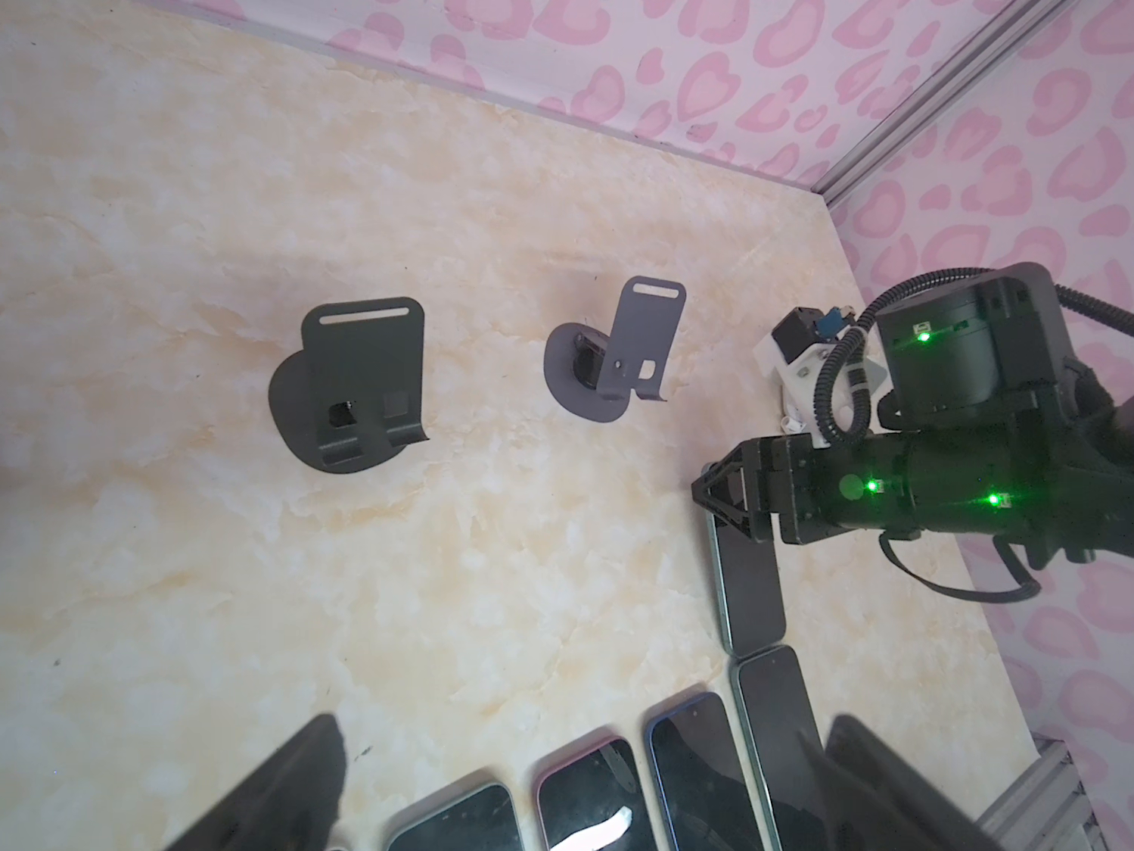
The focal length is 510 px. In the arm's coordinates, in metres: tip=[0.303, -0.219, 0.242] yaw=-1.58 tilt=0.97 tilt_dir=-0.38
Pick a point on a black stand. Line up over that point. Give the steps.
Black stand: at (349, 386)
Spot straight below the gripper: (374, 710)
Error right in the image: about -0.044 m
Error up in the image: about 0.144 m
Image right, in the arm's axes = (cos(yaw), sin(yaw)) = (cos(-1.58), sin(-1.58)) = (-0.009, -1.000)
Image up, in the arm's axes = (-sin(yaw), cos(yaw)) = (1.000, -0.009)
Move = error right * image right + error up * image up = -0.044 * (-0.009, -1.000) + 0.144 * (1.000, -0.009) = (0.144, 0.043) m
New position = tip + move = (0.303, -0.219) + (0.144, 0.043) = (0.447, -0.176) m
Distance to move = sqrt(0.144^2 + 0.043^2) = 0.150 m
Lined up before the move (within 0.02 m)? 0.150 >= 0.02, so no
